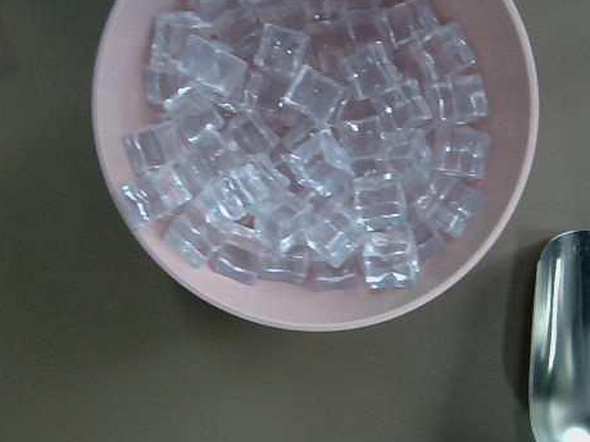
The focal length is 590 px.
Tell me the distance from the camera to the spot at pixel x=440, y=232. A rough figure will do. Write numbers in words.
Twenty-eight centimetres.
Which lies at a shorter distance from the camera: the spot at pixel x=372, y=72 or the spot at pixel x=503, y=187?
The spot at pixel x=503, y=187.
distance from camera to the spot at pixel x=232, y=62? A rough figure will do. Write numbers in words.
Thirty centimetres.
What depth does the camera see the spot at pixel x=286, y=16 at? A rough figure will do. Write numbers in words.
Thirty centimetres.
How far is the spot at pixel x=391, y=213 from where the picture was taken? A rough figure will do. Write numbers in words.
Twenty-nine centimetres.
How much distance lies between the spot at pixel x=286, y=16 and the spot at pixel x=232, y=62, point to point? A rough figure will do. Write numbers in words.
Four centimetres.
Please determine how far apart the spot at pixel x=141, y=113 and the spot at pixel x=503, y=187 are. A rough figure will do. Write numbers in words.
Seventeen centimetres.
